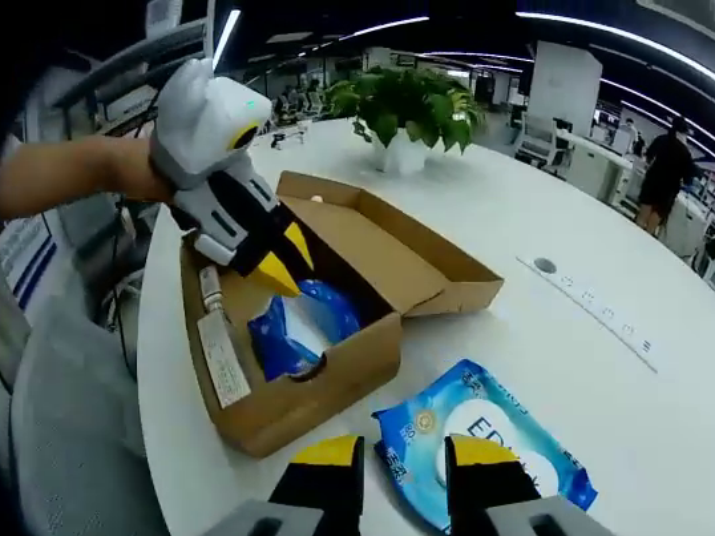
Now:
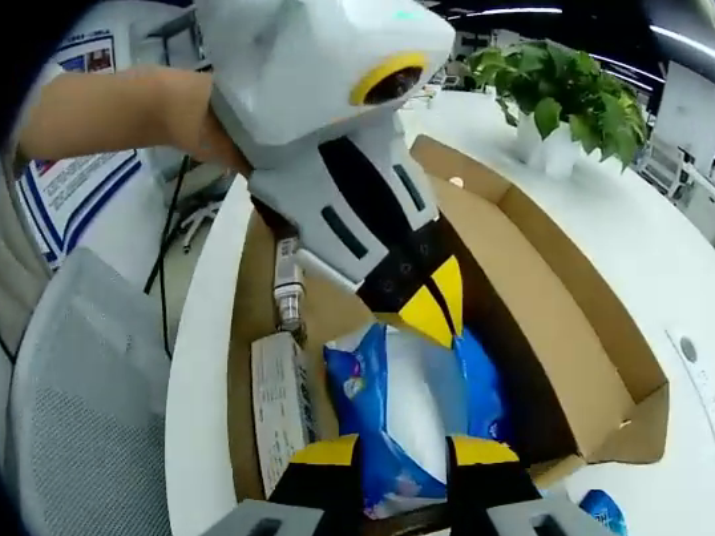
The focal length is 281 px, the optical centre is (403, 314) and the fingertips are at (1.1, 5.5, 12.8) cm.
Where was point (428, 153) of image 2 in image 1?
[291, 183]
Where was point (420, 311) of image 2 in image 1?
[272, 266]
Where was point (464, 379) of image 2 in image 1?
[332, 314]
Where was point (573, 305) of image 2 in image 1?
[406, 249]
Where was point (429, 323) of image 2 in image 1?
[280, 275]
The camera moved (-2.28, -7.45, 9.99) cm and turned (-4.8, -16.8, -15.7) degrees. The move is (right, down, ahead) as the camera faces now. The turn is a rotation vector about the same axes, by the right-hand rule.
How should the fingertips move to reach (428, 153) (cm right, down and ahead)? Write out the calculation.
Same point in image 1: (291, 183)
Lens distortion: too large to triangulate
Estimated depth ≈ 26.2 cm
Right of the camera ≈ 2.6 cm
Down from the camera ≈ -17.1 cm
From the fingertips = (right, down, depth) − fingertips = (2.6, -17.1, 26.2) − (1.1, 5.5, 12.8) = (1.5, -22.6, 13.4) cm
Would the fingertips close on that exact spot? no
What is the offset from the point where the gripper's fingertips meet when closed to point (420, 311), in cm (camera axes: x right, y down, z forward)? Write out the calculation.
Same point in image 1: (272, 266)
Lens distortion: too large to triangulate
Estimated depth ≈ 13.3 cm
Right of the camera = (x − centre x) × depth ÷ focal length = (420 − 403) × 13.3 ÷ 281 = 0.8 cm
Down from the camera = (y − centre y) × depth ÷ focal length = (311 − 314) × 13.3 ÷ 281 = -0.1 cm
From the fingertips = (right, down, depth) − fingertips = (0.8, -0.1, 13.3) − (1.1, 5.5, 12.8) = (-0.3, -5.6, 0.5) cm
Would the fingertips close on that exact spot? no
